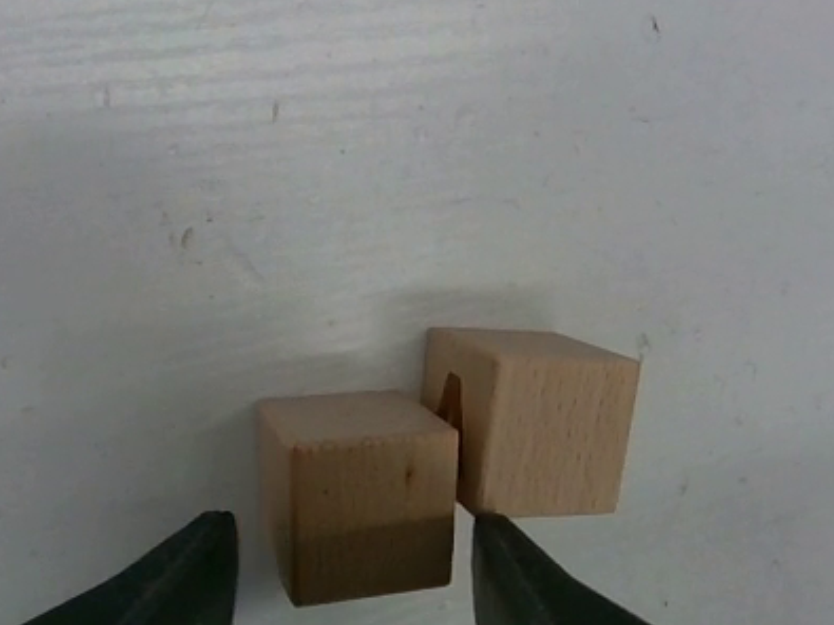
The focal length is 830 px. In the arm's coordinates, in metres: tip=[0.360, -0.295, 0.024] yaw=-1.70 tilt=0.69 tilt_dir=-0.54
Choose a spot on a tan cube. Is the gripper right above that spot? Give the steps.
Tan cube: at (539, 406)
Where the gripper would land: (346, 570)
Gap right in the picture ≈ 0.032 m
Gap up in the picture ≈ 0.029 m
Picture right, in the arm's axes = (cos(yaw), sin(yaw)) = (cos(-1.70), sin(-1.70)) = (-0.129, -0.992)
Picture up, in the arm's axes = (-sin(yaw), cos(yaw)) = (0.992, -0.129)
Move = gap right * picture right + gap up * picture up = 0.032 * (-0.129, -0.992) + 0.029 * (0.992, -0.129) = (0.025, -0.035) m
New position = tip + move = (0.360, -0.295) + (0.025, -0.035) = (0.385, -0.330) m
Distance to move = sqrt(0.025^2 + (-0.035)^2) = 0.043 m
Lined up (within 0.02 m)? 0.043 >= 0.02, so no
